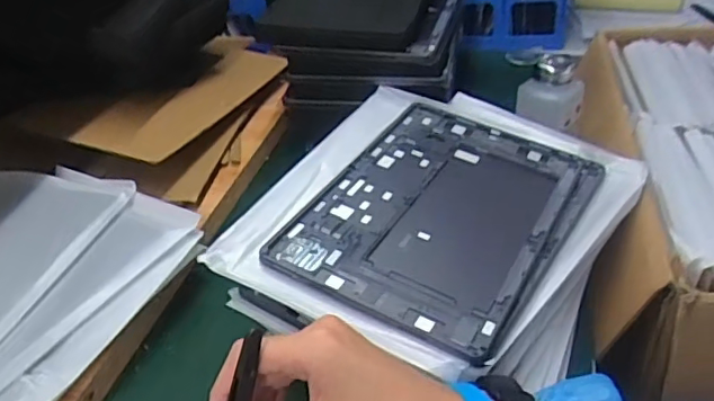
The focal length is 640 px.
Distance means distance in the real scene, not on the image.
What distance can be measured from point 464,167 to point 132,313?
0.295 meters

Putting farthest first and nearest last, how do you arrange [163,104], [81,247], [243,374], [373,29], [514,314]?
[163,104]
[373,29]
[81,247]
[514,314]
[243,374]

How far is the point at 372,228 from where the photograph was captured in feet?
1.577

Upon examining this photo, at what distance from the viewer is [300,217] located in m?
0.486

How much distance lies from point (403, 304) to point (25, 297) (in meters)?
0.296

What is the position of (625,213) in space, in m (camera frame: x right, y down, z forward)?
(0.220, 0.011, 0.526)

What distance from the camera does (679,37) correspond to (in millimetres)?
790

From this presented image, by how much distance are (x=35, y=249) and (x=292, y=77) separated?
285 mm

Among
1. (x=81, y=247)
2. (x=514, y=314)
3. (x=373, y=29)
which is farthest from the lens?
(x=373, y=29)

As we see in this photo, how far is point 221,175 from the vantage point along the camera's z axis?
66.3 centimetres

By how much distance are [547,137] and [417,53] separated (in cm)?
14.5

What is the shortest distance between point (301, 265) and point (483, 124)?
0.805ft

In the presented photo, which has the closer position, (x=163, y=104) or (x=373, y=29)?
(x=373, y=29)

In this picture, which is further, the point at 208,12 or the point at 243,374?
the point at 208,12

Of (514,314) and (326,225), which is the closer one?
(514,314)

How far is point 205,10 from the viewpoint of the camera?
2.347 ft

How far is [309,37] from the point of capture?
62.7 cm

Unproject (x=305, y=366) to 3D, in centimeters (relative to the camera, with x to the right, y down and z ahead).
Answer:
(-2.7, 8.6, 33.4)

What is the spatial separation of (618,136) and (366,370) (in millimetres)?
463

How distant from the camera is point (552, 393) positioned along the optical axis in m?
0.382

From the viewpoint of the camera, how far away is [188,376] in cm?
49.1

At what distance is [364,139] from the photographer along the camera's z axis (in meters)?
0.570

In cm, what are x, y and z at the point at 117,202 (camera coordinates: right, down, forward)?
(-21.1, 0.1, 56.7)
